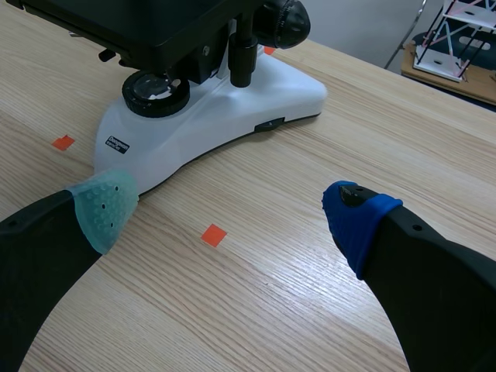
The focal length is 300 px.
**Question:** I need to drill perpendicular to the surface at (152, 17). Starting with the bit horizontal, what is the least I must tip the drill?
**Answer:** about 86 degrees

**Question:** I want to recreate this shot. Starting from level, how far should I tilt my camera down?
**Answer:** about 56 degrees

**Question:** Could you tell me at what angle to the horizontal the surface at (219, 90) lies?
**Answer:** about 23 degrees

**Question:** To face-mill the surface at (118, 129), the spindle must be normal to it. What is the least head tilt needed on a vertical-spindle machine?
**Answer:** about 25 degrees

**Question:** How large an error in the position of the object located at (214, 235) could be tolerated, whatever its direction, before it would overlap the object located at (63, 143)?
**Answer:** about 196 millimetres

